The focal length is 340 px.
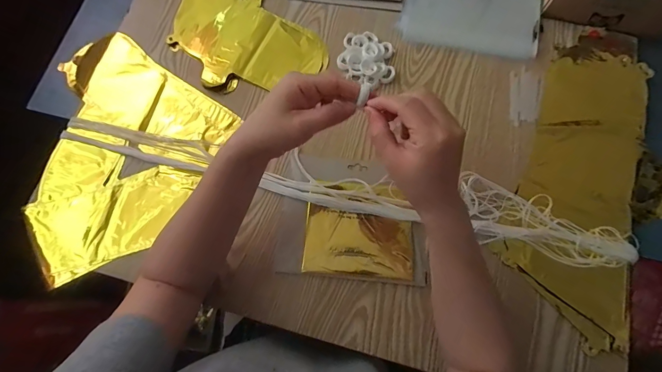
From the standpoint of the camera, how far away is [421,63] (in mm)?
528

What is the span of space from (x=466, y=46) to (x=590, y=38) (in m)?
0.193

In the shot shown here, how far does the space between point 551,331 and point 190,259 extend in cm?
44.0

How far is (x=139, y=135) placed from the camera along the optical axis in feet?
1.645

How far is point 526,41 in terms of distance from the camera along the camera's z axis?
52.8 centimetres

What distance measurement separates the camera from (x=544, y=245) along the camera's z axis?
449 millimetres

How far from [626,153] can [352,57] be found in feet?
1.361

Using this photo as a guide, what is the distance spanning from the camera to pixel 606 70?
51.4cm

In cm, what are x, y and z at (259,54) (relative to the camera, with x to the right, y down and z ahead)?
(-11.1, -20.5, 53.0)

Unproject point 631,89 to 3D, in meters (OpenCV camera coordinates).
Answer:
(0.442, -0.141, 0.500)

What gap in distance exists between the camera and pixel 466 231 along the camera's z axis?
1.074ft

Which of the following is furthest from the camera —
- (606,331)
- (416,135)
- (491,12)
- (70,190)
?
(491,12)

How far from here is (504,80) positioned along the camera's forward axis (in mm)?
518

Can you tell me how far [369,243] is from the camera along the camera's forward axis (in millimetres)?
449

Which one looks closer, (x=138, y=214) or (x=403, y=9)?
(x=138, y=214)

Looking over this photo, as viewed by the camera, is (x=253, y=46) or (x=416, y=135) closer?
(x=416, y=135)

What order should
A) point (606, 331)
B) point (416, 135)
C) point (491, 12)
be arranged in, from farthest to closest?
point (491, 12)
point (606, 331)
point (416, 135)

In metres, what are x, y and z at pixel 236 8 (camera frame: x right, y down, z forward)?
(-0.155, -0.291, 0.558)

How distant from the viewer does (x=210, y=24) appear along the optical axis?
1.813ft

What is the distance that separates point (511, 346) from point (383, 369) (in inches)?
7.95

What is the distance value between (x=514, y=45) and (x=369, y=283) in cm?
42.7

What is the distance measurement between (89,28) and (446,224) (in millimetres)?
668

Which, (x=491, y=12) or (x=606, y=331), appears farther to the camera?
(x=491, y=12)
